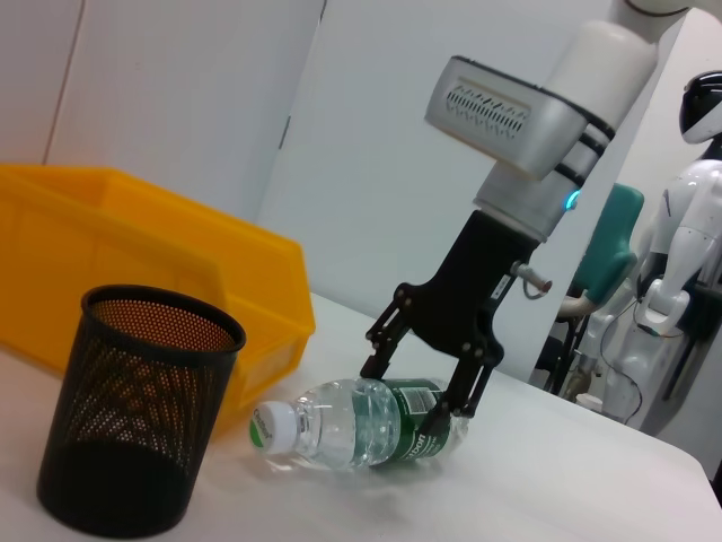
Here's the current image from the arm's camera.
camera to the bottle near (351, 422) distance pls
17.9 inches
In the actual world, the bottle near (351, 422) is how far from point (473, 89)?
8.9 inches
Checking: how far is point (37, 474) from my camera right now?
14.4 inches
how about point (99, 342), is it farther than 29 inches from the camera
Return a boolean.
false
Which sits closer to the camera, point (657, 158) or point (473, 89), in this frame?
point (473, 89)
